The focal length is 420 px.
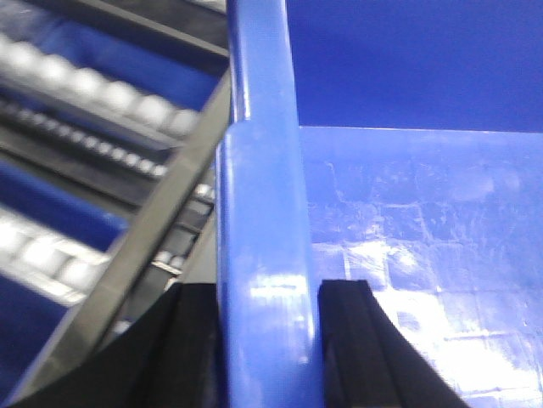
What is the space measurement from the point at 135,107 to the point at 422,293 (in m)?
0.338

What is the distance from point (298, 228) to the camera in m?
0.095

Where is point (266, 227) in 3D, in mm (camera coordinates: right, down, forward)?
(2, 9, 94)

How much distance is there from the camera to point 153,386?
0.241 ft

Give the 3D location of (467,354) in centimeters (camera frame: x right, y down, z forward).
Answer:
(13.4, 10.7, 27.1)

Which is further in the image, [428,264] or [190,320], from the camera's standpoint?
[428,264]

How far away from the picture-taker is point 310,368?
83 millimetres

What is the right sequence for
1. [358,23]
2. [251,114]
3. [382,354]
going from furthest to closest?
[358,23] → [251,114] → [382,354]

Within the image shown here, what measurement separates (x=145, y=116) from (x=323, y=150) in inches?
8.83

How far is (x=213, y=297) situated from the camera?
9.8cm

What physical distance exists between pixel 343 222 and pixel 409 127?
0.095m

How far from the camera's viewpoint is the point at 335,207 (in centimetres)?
29.7

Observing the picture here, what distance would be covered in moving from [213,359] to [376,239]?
22.7 cm

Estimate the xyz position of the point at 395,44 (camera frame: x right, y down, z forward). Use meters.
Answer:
(0.079, -0.082, 0.244)

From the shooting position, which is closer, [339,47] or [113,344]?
[113,344]

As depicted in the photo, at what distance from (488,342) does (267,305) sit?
0.250 m

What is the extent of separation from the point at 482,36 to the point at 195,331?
0.237 metres

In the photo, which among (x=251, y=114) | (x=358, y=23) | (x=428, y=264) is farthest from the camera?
(x=428, y=264)

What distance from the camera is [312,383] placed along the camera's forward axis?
0.082 metres

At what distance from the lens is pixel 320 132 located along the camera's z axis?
0.320 metres

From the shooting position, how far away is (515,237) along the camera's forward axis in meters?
0.306

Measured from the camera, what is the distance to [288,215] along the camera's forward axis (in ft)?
0.316

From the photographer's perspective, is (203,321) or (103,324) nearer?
(203,321)
